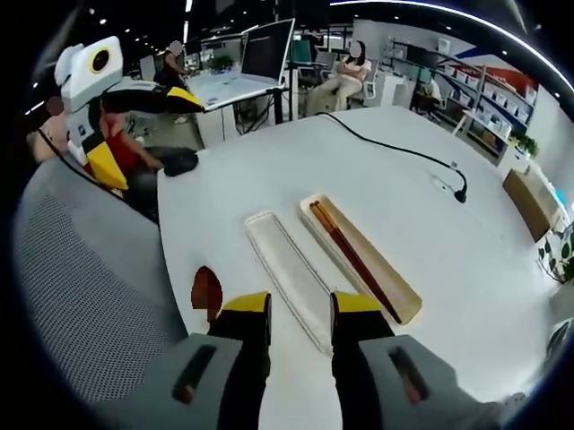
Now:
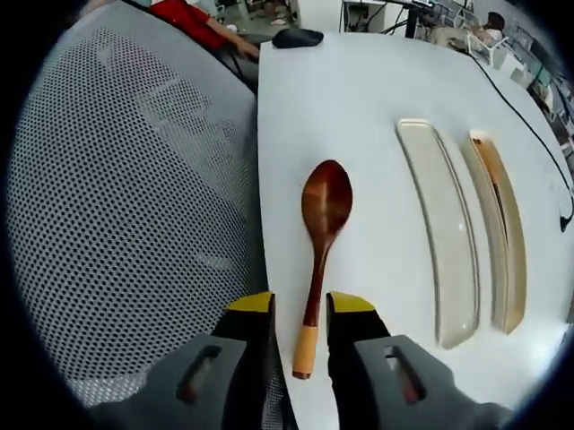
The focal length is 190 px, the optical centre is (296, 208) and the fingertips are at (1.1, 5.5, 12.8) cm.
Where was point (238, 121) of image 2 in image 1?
[149, 252]
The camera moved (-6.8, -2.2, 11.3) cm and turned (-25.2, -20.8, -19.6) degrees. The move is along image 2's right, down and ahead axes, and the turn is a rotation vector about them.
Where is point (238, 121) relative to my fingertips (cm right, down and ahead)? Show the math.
Match in image 1: (149, 252)
Lens distortion: too large to triangulate
Depth by eye ≈ 18.9 cm
Right of the camera ≈ -6.6 cm
Down from the camera ≈ -9.8 cm
From the fingertips = (right, down, depth) − fingertips = (-6.6, -9.8, 18.9) − (1.1, 5.5, 12.8) = (-7.7, -15.3, 6.1) cm
Is that point where the fingertips would close? no
